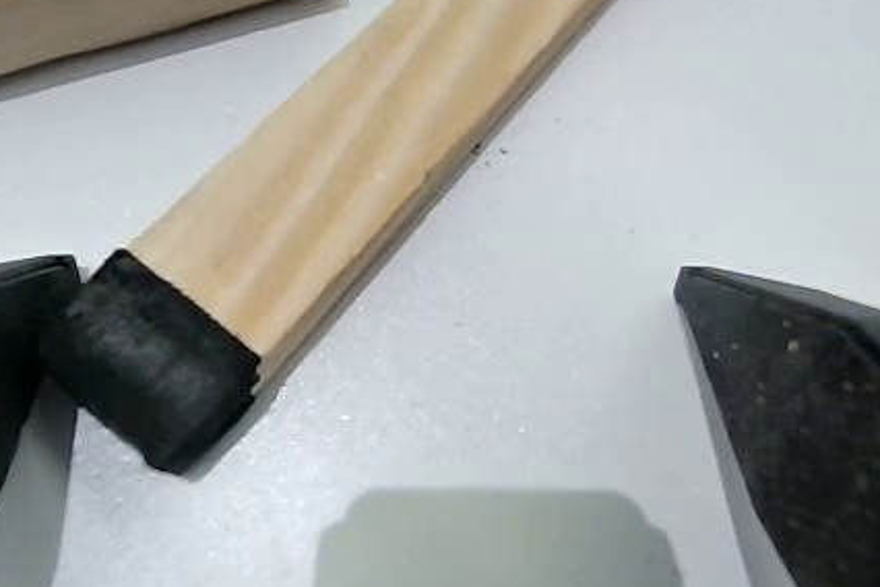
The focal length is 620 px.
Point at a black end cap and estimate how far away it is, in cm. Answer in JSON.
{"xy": [135, 350], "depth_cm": 8.5}
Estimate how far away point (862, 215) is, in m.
0.107
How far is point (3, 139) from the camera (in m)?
0.111
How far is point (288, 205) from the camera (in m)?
0.093
